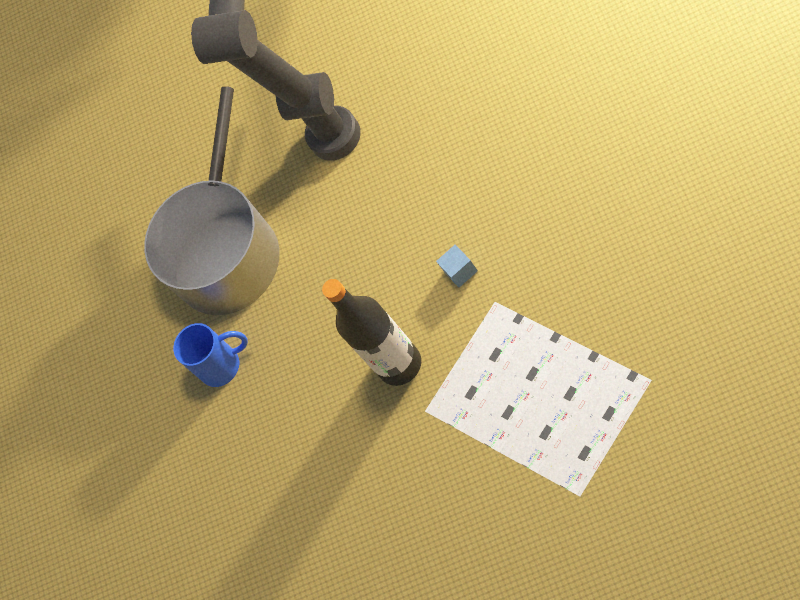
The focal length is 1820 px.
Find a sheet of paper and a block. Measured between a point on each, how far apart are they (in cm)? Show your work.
Sheet of paper: pixel (538, 397), depth ~ 282.6 cm
Block: pixel (457, 266), depth ~ 292.0 cm
Gap across the image ~ 23.9 cm
Depth gap = 292.0 - 282.6 = 9.4 cm
Total distance = sqrt(gap across the image**2 + depth gap**2) = sqrt(23.9**2 + 9.4**2) = 25.7 cm
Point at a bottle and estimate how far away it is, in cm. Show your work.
Position in the image: (373, 335)
Opposite edges: (352, 346), (386, 314)
Span in the image = sqrt((386 - 352)**2 + (346 - 314)**2) = 47 px
Actual span ~ 7.2 cm
Depth = focal length * actual span / span in the image = 1820 * 7.2 / 47 = 278.8 cm
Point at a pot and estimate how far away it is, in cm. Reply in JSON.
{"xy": [212, 238], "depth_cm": 314.7}
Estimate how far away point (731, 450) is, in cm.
268.9
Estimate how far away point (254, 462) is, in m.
2.947
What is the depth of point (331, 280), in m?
2.679
